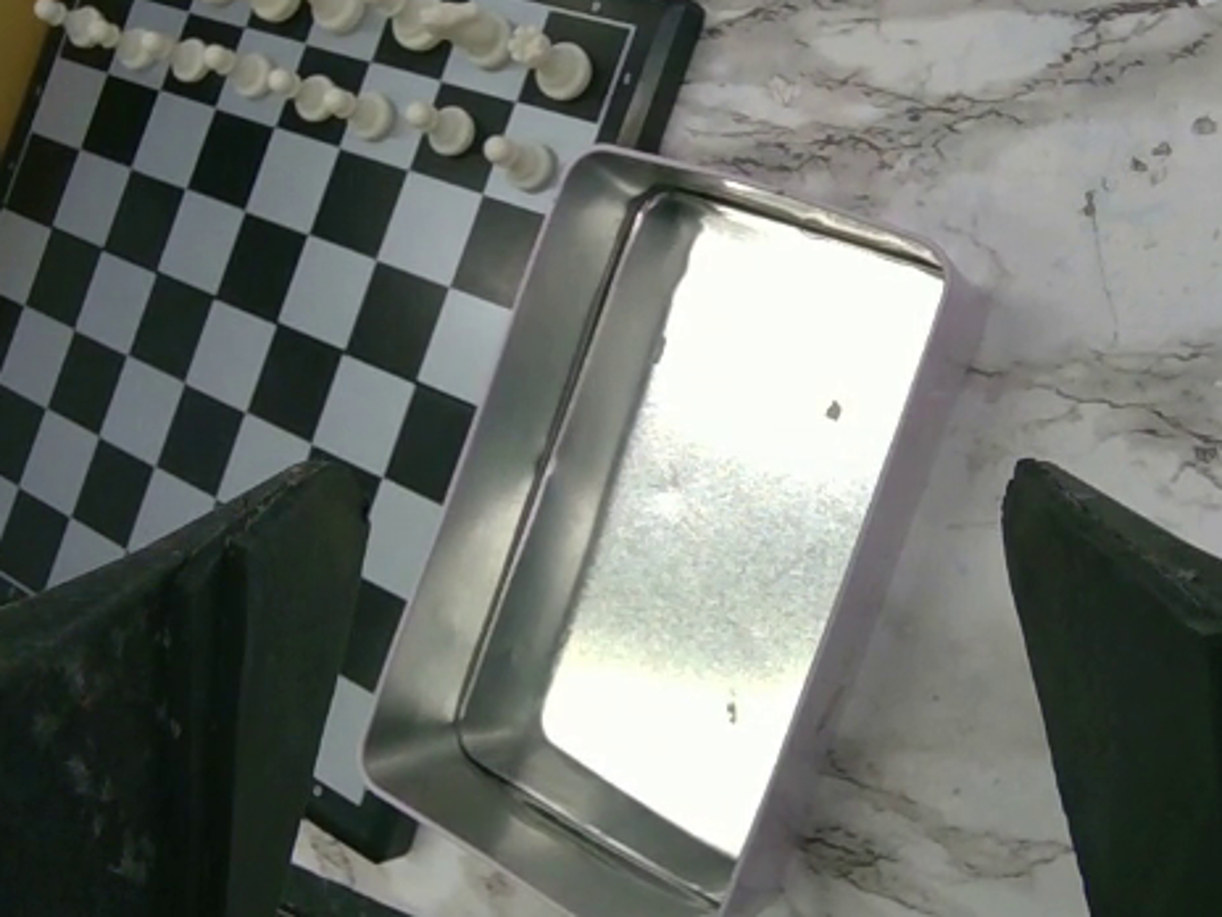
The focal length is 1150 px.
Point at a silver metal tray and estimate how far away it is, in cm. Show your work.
Pixel: (738, 349)
Opposite edges: (539, 890), (789, 201)
Span in pixels = sqrt((789 - 539)^2 + (890 - 201)^2) = 733 px
Actual span ≈ 20.1 cm
Distance = focal length * actual span / span in pixels = 1150 * 20.1 / 733 = 31.5 cm
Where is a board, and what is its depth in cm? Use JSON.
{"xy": [240, 275], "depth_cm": 40.0}
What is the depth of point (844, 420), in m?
0.32
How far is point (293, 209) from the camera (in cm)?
39.5
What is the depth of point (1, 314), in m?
0.45
